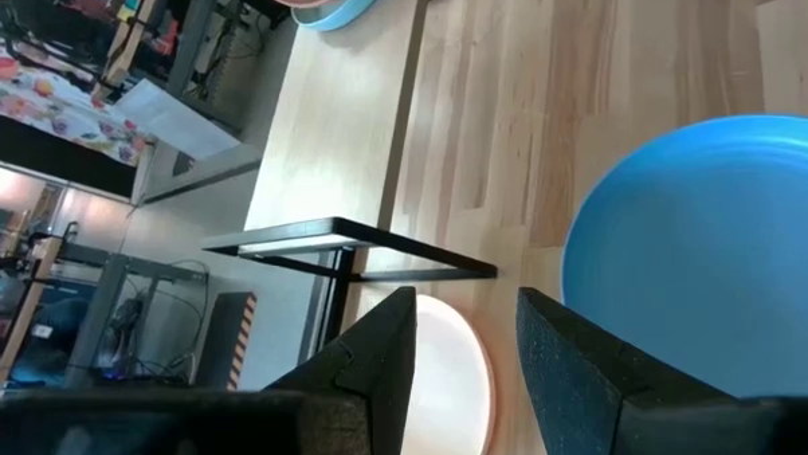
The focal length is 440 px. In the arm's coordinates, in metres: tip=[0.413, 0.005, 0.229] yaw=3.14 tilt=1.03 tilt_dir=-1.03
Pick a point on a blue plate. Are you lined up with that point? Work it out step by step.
Blue plate: at (712, 262)
Going straight down, the gripper lands at: (696, 394)
Offset right in the image: about 0.030 m
Offset up in the image: about 0.078 m
Image right, in the arm's axes = (cos(yaw), sin(yaw)) = (cos(3.14), sin(3.14)) = (-1.000, 0.002)
Image up, in the arm's axes = (-sin(yaw), cos(yaw)) = (-0.002, -1.000)
Move = offset right * image right + offset up * image up = 0.030 * (-1.000, 0.002) + 0.078 * (-0.002, -1.000) = (-0.030, -0.078) m
Goal = tip + move = (0.413, 0.005) + (-0.030, -0.078) = (0.383, -0.073) m
Distance to move = sqrt((-0.030)^2 + (-0.078)^2) = 0.084 m
Lined up (within 0.02 m)? 0.084 >= 0.02, so no
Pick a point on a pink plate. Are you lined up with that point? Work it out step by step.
Pink plate: at (451, 403)
Going straight down, the gripper lands at: (696, 394)
Offset right in the image: about -0.193 m
Offset up in the image: about 0.009 m (measured in the arm's xy plane; from this camera angle, the point appears below the landing spot)
Image right, in the arm's axes = (cos(yaw), sin(yaw)) = (cos(3.14), sin(3.14)) = (-1.000, 0.002)
Image up, in the arm's axes = (-sin(yaw), cos(yaw)) = (-0.002, -1.000)
Move = offset right * image right + offset up * image up = -0.193 * (-1.000, 0.002) + 0.009 * (-0.002, -1.000) = (0.193, -0.009) m
Goal = tip + move = (0.413, 0.005) + (0.193, -0.009) = (0.606, -0.004) m
Distance to move = sqrt(0.193^2 + (-0.009)^2) = 0.193 m
Lined up (within 0.02 m)? 0.193 >= 0.02, so no
